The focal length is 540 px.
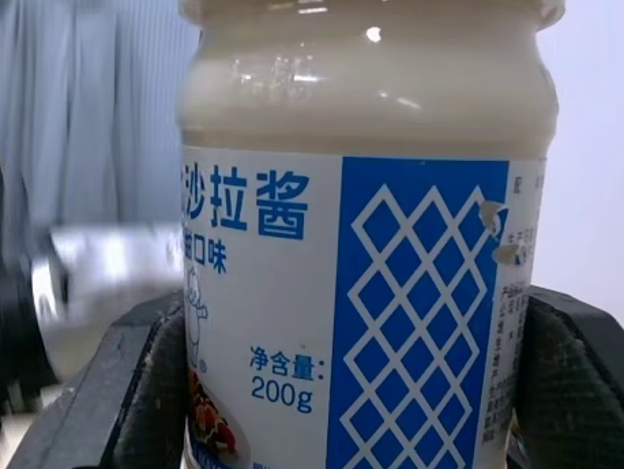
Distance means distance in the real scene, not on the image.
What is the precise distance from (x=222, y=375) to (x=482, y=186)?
4.2 cm

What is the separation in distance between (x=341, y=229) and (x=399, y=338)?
1.5 centimetres

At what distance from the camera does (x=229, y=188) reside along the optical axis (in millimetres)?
67

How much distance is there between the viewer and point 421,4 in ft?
0.203

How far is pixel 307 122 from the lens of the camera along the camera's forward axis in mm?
61

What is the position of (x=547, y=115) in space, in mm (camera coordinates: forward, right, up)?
(72, 31, 16)

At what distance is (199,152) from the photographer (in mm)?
71

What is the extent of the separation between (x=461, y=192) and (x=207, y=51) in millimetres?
38

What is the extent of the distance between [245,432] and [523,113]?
0.055 metres

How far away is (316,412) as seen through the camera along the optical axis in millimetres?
68

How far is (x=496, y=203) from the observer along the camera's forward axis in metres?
0.067

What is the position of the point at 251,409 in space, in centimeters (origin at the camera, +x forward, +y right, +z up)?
(7.1, -0.8, -2.3)

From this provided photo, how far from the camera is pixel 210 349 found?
0.241 feet

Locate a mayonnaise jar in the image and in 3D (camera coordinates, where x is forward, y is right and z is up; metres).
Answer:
(354,255), at (0.063, 0.005, -0.002)

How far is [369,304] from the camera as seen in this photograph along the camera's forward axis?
0.064 meters
